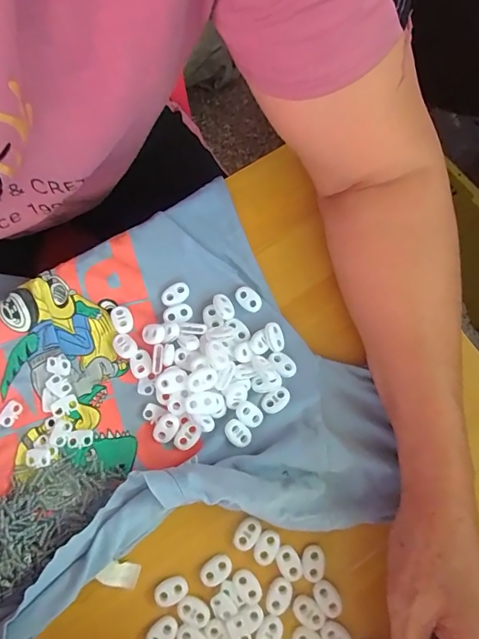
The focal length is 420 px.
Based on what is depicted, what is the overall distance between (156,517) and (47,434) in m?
0.100

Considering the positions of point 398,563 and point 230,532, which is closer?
point 398,563

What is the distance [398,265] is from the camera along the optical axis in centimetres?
28.6

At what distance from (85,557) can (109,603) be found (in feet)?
0.133

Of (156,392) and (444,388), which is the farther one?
(156,392)

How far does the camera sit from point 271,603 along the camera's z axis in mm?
278

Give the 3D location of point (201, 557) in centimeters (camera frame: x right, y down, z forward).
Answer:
(-2.7, 16.4, 28.7)

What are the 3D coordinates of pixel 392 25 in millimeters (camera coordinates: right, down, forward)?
(82, -158, 224)

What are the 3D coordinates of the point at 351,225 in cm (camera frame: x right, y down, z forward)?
(8.1, -6.9, 30.3)

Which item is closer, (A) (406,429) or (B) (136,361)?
(A) (406,429)

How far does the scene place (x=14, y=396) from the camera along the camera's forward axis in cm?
30.7

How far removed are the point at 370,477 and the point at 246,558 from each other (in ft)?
0.339

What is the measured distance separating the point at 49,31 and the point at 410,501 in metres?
0.333

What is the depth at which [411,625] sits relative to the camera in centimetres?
23.2

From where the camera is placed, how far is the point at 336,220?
1.023ft

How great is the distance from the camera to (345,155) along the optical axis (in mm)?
284

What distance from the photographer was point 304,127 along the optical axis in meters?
0.280

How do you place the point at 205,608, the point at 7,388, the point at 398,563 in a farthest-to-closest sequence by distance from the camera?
the point at 7,388 → the point at 205,608 → the point at 398,563

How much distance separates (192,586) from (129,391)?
14.0cm

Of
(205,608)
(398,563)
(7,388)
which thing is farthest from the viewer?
(7,388)

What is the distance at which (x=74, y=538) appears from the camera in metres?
0.269

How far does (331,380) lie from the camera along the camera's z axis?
310 mm
